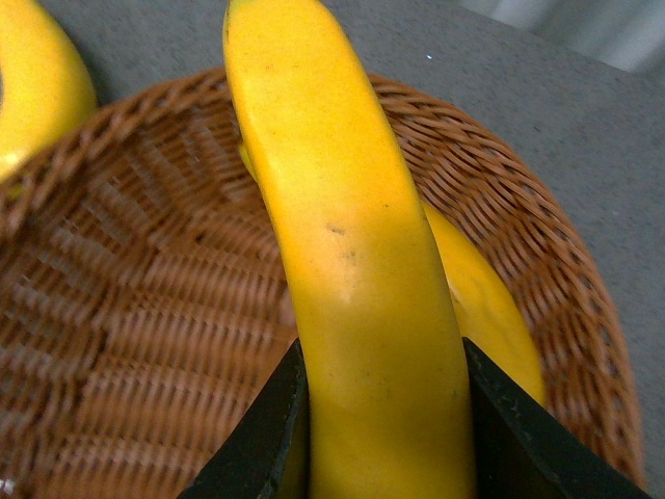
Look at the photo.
[request] How far are the banana at [343, 239] and the spot at [89, 300] from each other? Round it. Tell me briefly.
[reply] That's roughly 15 centimetres.
[request] Which is more close to camera, the spot at [219, 248] or the spot at [399, 304]? Tell me briefly.
[reply] The closer one is the spot at [399, 304].
[request] Camera-to-spot at [89, 300] range? Round it. Tell me briefly.
[reply] It's roughly 18 centimetres from the lens.
[request] Is distance camera to the banana at [343, 239] smaller than 10 centimetres? Yes or no?
[reply] yes
[request] How far does the spot at [586, 46] sit from the spot at [399, 304]? Round it. Tell me briefly.
[reply] Somewhere around 43 centimetres.
[request] I want to know how far the spot at [370, 476] is from the camera. Round it. Tell me briefly.
[reply] About 7 centimetres from the camera.
